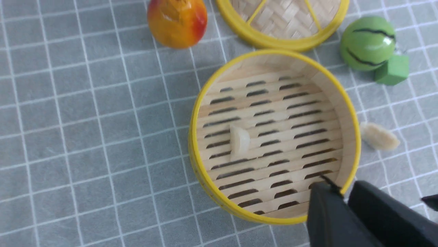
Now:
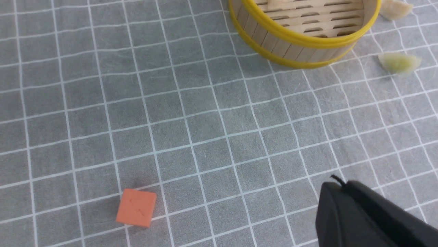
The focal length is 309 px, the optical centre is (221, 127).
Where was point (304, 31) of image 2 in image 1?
[271, 187]
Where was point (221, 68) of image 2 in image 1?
[177, 233]
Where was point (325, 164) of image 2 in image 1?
out of view
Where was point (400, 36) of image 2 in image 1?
[387, 157]
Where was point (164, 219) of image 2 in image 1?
out of view
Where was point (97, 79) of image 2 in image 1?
out of view
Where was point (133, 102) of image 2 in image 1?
out of view
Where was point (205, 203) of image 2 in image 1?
out of view
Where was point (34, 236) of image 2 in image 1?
out of view
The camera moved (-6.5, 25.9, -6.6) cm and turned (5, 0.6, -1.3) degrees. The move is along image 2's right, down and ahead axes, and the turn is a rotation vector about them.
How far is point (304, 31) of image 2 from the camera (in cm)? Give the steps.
Same point in image 1: (271, 187)
Lens distortion: small
Without the rotation = (271, 187) rotated by (-5, -0.6, 1.3) degrees = (267, 217)
Parallax in y = 217 - 31 = 186 px
Pixels from centre = 217 - 127 = 90 px
Depth = (focal length * move down - pixels from centre * move ahead) / parallax = (309 * 25.9 - 90 * (-6.6)) / 186 = (8003.1 - (-594)) / 186 = 8597.1 / 186 = 46.2 cm
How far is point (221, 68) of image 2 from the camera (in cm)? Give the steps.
Same point in image 1: (177, 233)
Lens distortion: small
Without the rotation = (177, 233) rotated by (-5, -0.6, 1.3) degrees = (169, 263)
Parallax in y = 263 - 68 = 195 px
Pixels from centre = 263 - 127 = 136 px
Depth = (focal length * move down - pixels from centre * move ahead) / parallax = (309 * 25.9 - 136 * (-6.6)) / 195 = (8003.1 - (-897.6)) / 195 = 8900.7 / 195 = 45.6 cm
